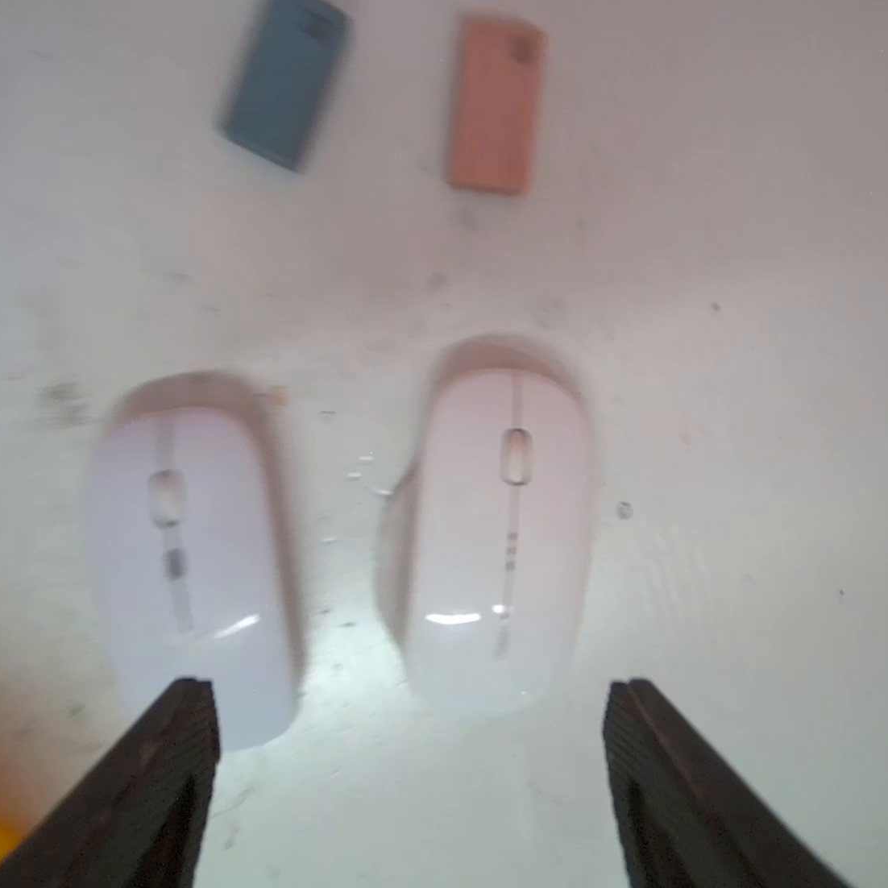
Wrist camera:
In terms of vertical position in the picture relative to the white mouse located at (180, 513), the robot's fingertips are further down.
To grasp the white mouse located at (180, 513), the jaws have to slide left.
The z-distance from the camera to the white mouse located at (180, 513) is 17.5 cm.
